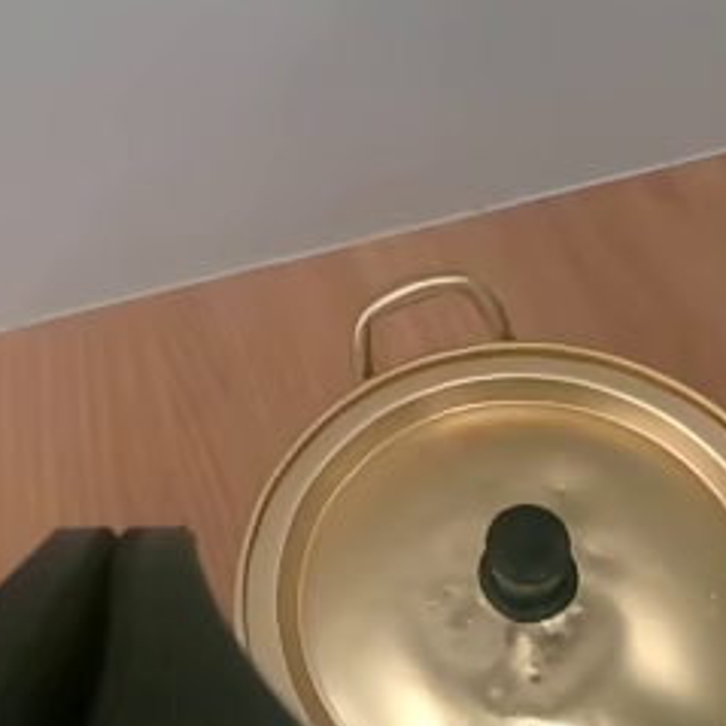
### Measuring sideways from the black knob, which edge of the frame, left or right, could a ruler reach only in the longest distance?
left

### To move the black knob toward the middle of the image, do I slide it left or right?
left

